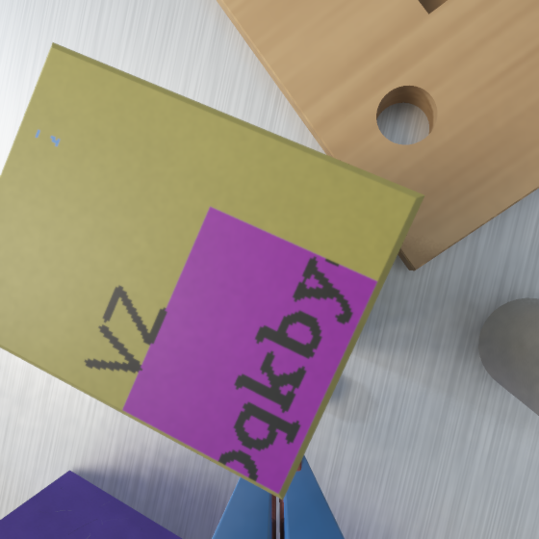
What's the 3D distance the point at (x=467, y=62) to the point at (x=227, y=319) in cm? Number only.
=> 13.2
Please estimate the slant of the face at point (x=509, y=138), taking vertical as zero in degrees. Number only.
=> 90
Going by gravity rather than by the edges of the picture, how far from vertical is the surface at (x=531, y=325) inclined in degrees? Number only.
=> 0
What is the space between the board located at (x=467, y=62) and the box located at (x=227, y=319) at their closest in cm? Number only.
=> 0.4
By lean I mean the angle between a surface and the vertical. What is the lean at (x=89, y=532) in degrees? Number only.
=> 0
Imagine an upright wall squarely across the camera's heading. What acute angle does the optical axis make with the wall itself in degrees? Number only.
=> 10
